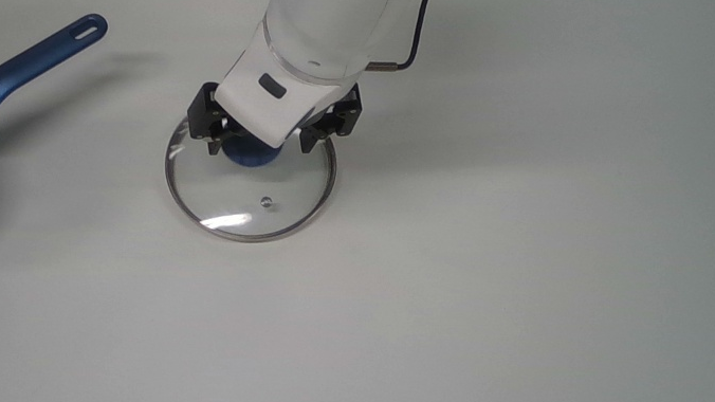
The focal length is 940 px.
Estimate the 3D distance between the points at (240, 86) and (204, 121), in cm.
12.1
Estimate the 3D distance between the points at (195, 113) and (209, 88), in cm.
4.8
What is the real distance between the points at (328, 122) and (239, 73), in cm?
19.2
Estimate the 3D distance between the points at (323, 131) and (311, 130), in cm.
2.2
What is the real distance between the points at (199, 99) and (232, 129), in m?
0.040
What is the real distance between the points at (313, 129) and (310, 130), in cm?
0.3
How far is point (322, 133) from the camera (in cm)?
86.8
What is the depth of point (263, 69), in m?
0.695
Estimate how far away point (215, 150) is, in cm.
87.8
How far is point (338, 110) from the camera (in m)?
0.837
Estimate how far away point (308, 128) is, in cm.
84.1
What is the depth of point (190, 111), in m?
0.833
